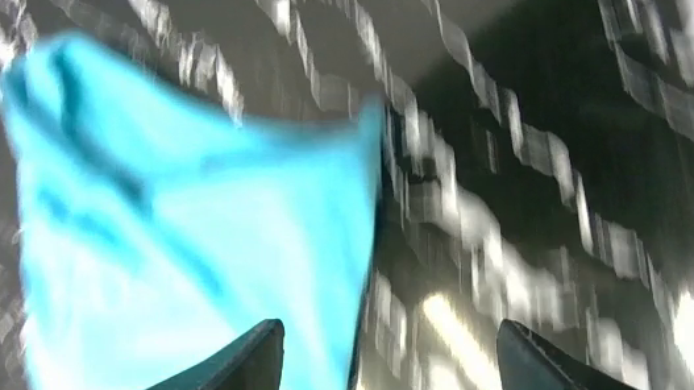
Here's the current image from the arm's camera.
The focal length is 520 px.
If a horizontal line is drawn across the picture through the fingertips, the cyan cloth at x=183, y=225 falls above it.
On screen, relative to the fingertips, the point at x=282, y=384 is lower.
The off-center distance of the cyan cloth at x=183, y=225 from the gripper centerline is 95 mm to the left.
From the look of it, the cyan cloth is 237 mm from the camera.
